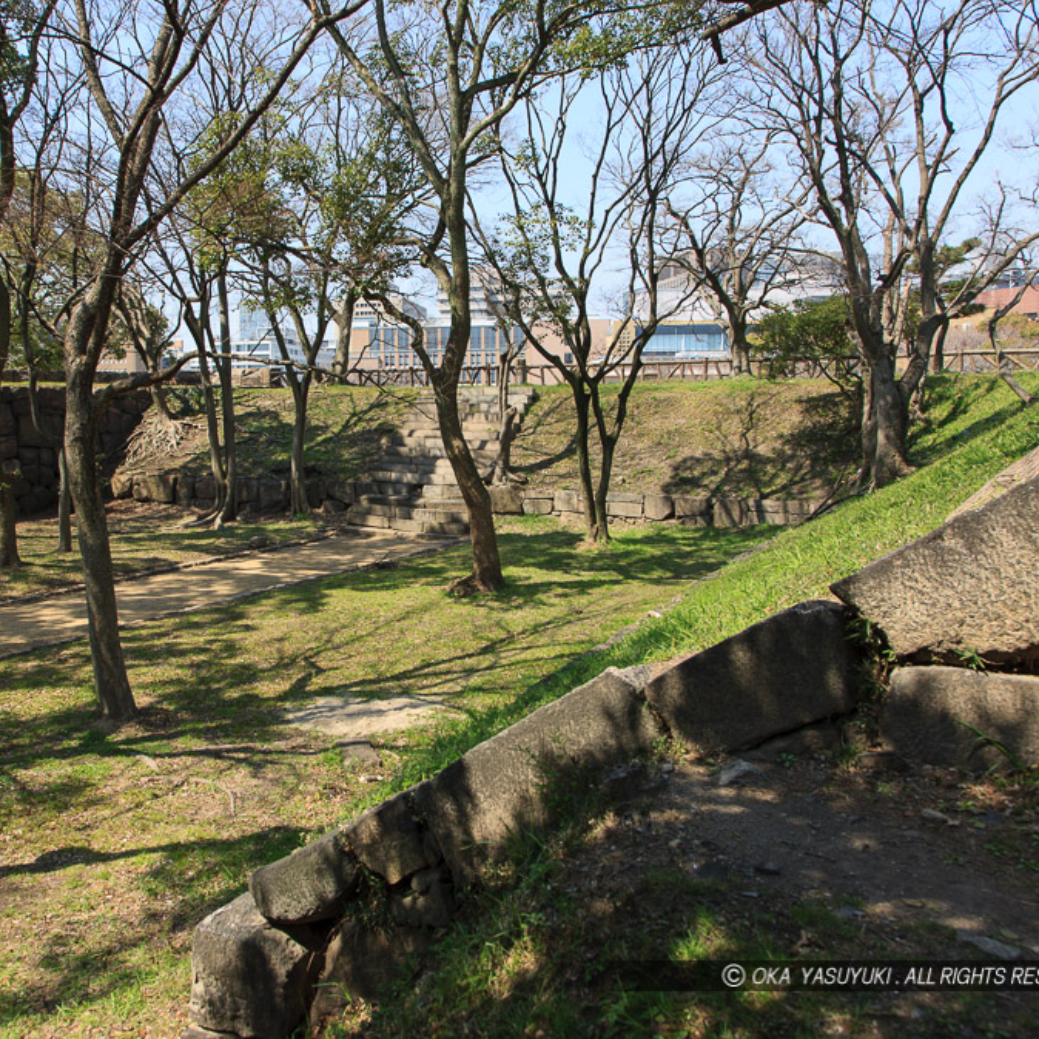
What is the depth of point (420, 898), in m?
2.986
